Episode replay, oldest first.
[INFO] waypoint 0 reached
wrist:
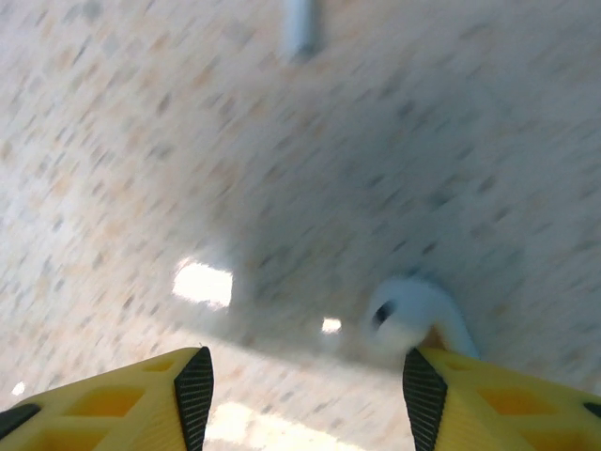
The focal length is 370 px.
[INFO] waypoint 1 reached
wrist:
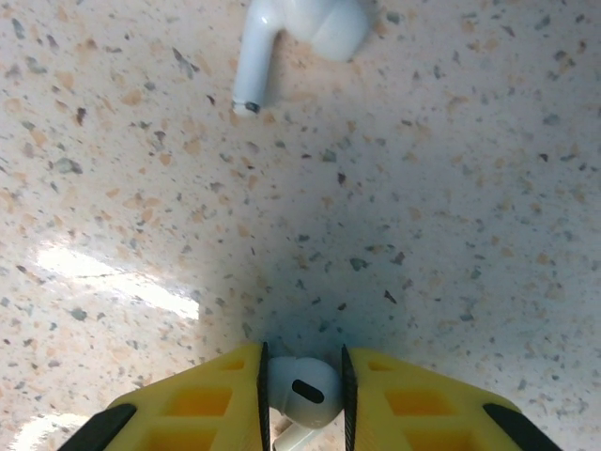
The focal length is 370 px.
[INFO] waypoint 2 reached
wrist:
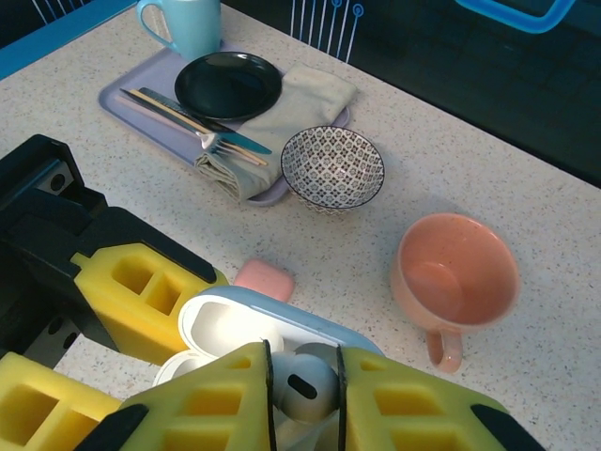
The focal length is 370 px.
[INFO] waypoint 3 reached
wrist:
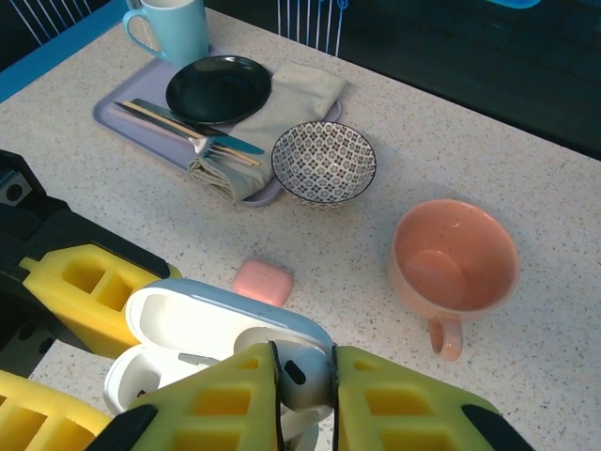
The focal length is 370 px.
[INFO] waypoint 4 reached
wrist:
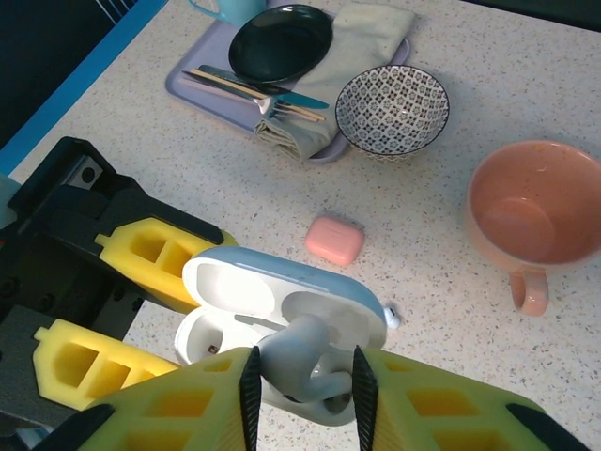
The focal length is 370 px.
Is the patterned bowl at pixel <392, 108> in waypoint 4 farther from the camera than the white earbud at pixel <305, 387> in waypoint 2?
yep
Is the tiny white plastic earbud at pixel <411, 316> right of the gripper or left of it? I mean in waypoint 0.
right
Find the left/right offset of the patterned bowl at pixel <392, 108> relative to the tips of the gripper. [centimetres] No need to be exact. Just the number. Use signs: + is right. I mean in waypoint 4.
+10
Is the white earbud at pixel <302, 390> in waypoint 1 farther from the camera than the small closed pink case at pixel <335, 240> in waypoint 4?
nope
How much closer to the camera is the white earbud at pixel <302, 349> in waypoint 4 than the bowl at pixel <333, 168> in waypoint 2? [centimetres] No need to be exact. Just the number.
37
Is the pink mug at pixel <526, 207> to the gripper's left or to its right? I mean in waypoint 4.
right
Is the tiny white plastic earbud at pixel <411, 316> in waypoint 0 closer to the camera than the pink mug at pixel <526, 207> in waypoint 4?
yep
